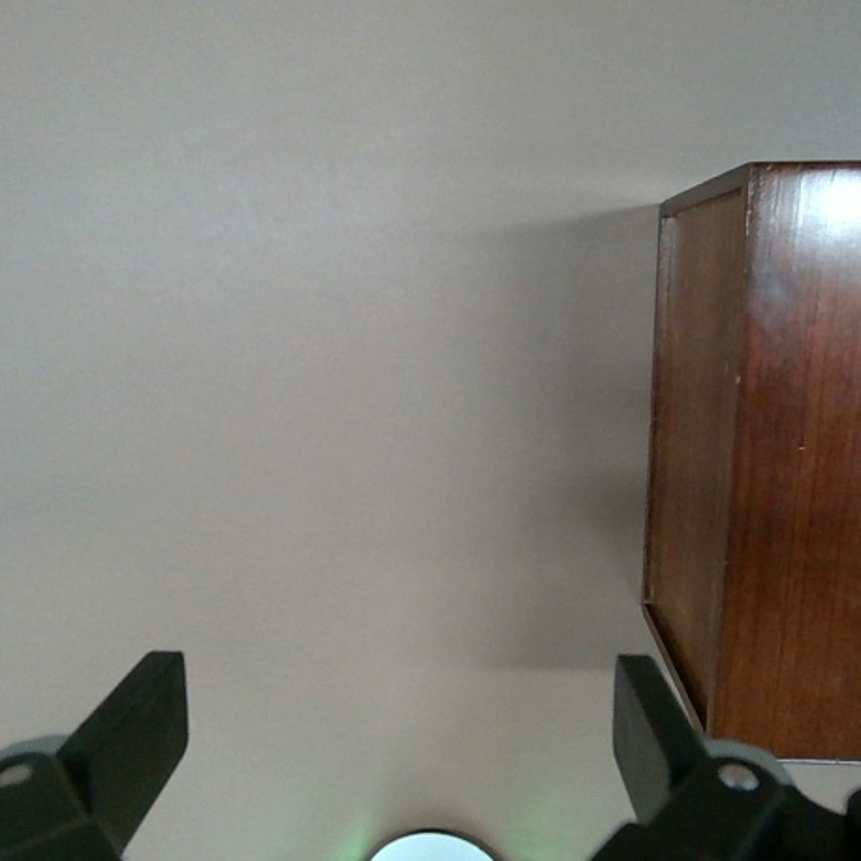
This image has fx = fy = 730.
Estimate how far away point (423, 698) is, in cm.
66.9
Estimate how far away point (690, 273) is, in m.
0.491
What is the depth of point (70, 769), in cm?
11.4
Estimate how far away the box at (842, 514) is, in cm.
41.3
